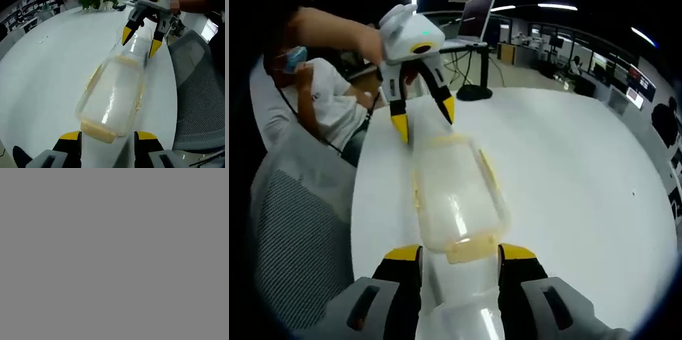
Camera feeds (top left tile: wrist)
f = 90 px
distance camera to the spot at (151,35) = 37.1 centimetres.
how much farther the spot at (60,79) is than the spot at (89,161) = 8.5 centimetres.
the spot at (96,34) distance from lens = 32.0 centimetres.
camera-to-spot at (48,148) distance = 10.5 centimetres.
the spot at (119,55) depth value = 24.9 centimetres.
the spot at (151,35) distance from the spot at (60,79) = 43.7 centimetres.
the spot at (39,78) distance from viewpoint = 19.0 centimetres.
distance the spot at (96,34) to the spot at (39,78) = 26.6 centimetres.
